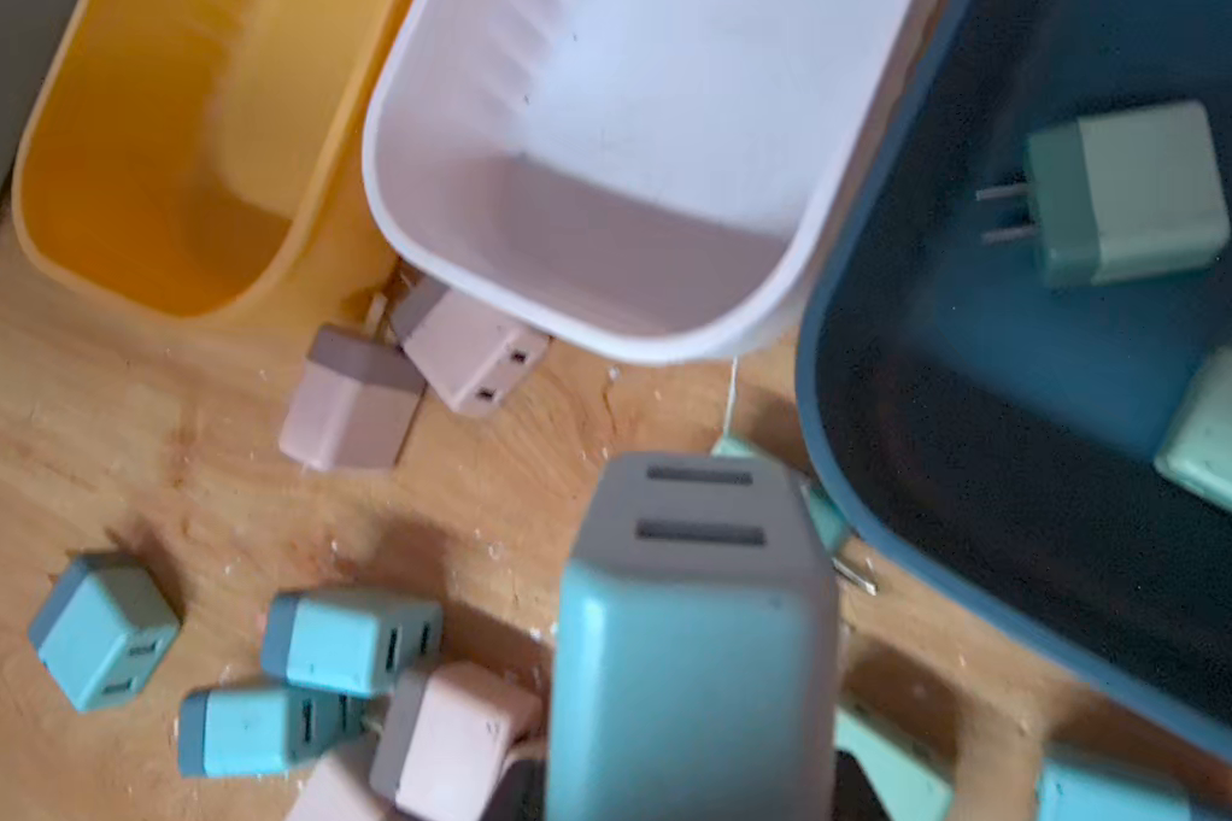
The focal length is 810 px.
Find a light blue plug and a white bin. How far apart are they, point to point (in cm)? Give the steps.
Light blue plug: at (105, 628), depth ≈ 32.1 cm
White bin: at (668, 15), depth ≈ 31.9 cm
Difference across the image ≈ 31.7 cm
Depth difference = 32.1 - 31.9 = 0.2 cm
Total distance = sqrt(difference across the image^2 + depth difference^2) = sqrt(31.7^2 + 0.2^2) = 31.7 cm
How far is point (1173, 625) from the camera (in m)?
0.221
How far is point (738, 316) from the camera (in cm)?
21.6
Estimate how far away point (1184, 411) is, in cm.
21.8
